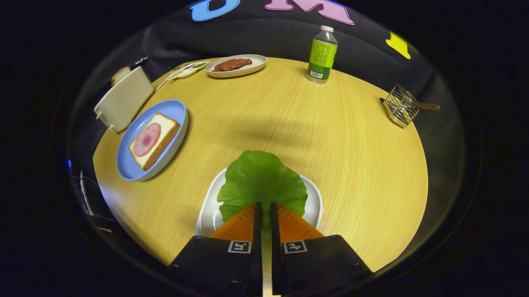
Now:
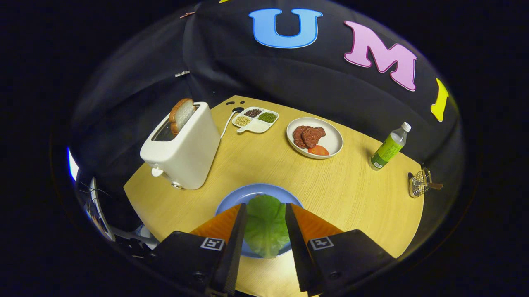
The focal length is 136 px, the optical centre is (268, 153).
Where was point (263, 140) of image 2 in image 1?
[187, 80]
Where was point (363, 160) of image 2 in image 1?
[298, 75]
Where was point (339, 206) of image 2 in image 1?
[248, 111]
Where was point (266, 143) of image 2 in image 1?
[189, 80]
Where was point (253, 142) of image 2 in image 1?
[179, 83]
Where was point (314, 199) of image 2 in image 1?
[214, 108]
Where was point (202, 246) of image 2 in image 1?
on the gripper
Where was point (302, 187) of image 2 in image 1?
[204, 101]
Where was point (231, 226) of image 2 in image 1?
on the gripper
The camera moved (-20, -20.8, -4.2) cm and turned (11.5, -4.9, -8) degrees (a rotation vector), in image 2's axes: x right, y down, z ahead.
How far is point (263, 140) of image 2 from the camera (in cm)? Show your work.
In image 1: (187, 80)
Lens distortion: too large to triangulate
Depth by eye ≈ 47.4 cm
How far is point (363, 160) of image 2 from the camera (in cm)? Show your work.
In image 1: (298, 75)
Lens distortion: too large to triangulate
Depth by eye ≈ 40.9 cm
